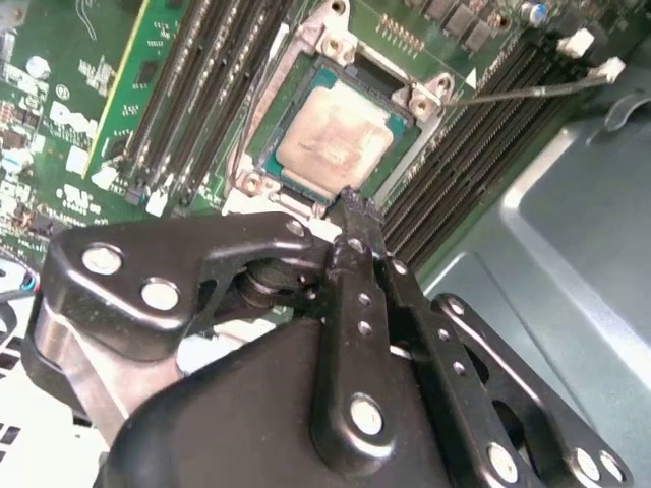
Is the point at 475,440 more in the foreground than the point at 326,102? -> yes
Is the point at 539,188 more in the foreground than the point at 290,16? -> no
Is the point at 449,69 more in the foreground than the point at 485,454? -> no
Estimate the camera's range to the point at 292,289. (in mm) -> That's 111 millimetres.
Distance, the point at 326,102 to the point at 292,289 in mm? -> ~95 millimetres
